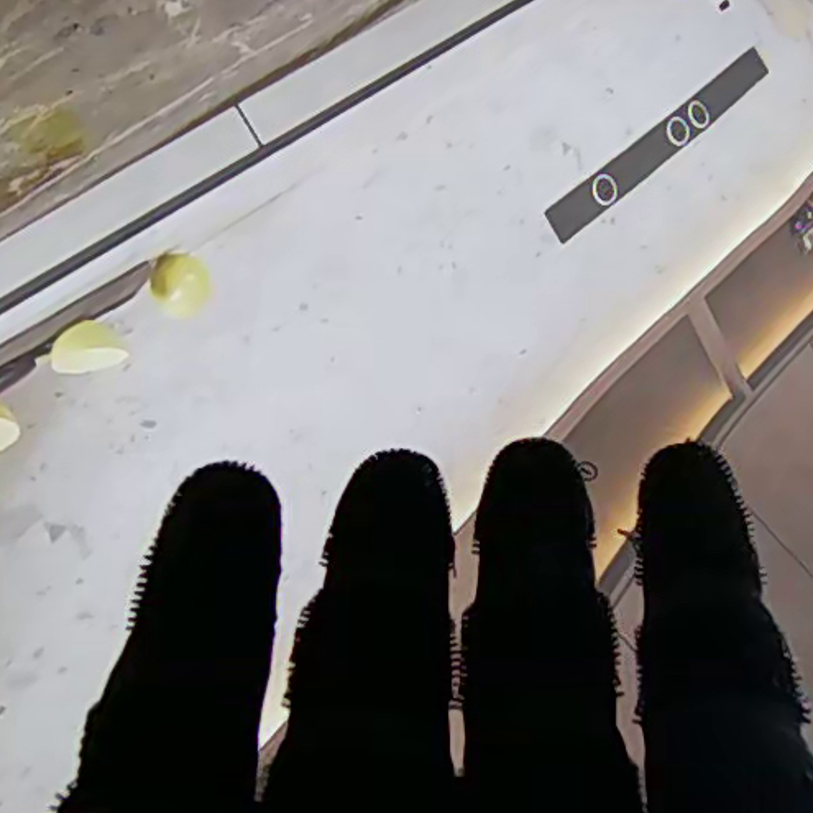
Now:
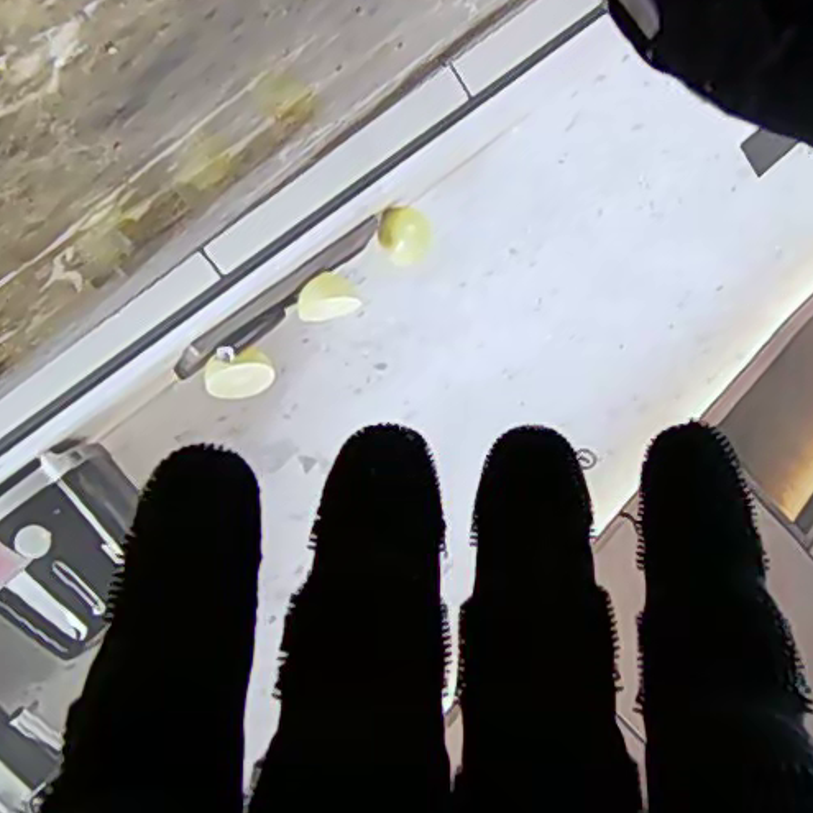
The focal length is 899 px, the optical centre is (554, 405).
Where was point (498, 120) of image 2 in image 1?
[290, 171]
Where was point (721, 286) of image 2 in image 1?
[524, 350]
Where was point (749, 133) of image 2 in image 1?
[555, 201]
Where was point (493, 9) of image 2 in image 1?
[272, 52]
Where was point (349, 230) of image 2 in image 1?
[115, 277]
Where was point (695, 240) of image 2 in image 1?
[497, 303]
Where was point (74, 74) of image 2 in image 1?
out of view
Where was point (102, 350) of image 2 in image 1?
out of view
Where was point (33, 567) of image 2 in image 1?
out of view
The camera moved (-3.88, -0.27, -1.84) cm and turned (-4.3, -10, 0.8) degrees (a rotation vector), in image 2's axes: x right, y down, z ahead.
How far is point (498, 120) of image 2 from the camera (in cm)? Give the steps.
Match in image 1: (290, 171)
Lens distortion: small
With the camera's turn undone = (290, 171) rotated by (4.3, 10, -0.8) degrees = (446, 110)
Disparity in x = 446 - 498 = -52 px
Pixels from centre = 446 - 554 = -108 px
Depth = (focal length × move right - pixels from centre × move ahead) / disparity = (899 × (-3.88) - (-108) × (-1.84)) / (-52) = (-3488.12 - 198.72) / (-52) = -3686.84 / (-52) = 70.9 cm
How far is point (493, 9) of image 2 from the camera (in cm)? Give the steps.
Match in image 1: (272, 52)
Lens distortion: small
With the camera's turn undone = (272, 52) rotated by (4.3, 10, -0.8) degrees = (426, -10)
Disparity in x = 426 - 493 = -67 px
Pixels from centre = 426 - 554 = -128 px
Depth = (focal length × move right - pixels from centre × move ahead) / disparity = (899 × (-3.88) - (-128) × (-1.84)) / (-67) = (-3488.12 - 235.52) / (-67) = -3723.64 / (-67) = 55.6 cm
